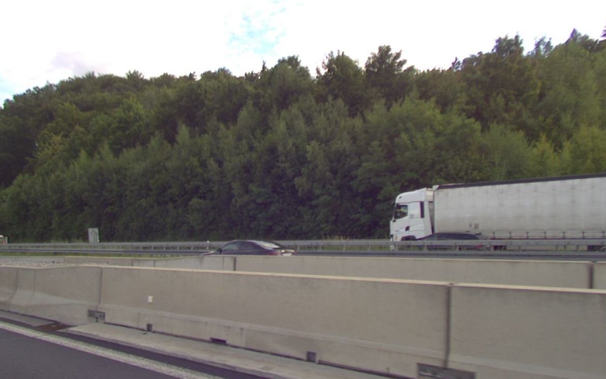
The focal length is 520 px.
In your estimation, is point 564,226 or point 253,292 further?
point 564,226

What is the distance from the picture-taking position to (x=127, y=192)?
67795 mm

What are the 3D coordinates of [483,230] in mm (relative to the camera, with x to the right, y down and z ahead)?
(9324, 2138, 28227)

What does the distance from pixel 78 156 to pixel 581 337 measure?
268 feet

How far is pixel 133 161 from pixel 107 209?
739 centimetres

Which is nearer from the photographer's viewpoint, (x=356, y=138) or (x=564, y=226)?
(x=564, y=226)

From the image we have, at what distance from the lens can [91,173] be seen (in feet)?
229

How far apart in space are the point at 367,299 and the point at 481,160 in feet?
128

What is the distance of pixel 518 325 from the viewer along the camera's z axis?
4.47 m

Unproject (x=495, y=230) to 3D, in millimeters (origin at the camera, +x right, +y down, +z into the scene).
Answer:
(9766, 2106, 27883)

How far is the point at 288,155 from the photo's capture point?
5025 centimetres

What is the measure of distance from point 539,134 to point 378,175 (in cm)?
1759

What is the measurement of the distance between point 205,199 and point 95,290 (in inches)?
2195

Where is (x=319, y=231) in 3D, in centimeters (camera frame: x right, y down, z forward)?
(143, 372, 4749)

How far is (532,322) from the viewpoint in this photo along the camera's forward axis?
4459 mm

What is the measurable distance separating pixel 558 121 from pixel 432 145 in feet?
62.9

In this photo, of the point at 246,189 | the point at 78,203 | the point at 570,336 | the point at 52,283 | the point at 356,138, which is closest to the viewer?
the point at 570,336

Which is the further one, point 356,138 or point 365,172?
point 356,138

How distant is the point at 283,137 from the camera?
172 ft

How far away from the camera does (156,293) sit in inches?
294

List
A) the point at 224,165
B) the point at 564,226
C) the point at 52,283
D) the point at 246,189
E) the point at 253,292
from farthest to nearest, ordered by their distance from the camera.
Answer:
the point at 224,165 > the point at 246,189 > the point at 564,226 > the point at 52,283 > the point at 253,292

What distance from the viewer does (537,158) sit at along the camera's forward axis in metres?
41.3

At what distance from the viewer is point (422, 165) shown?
141 feet
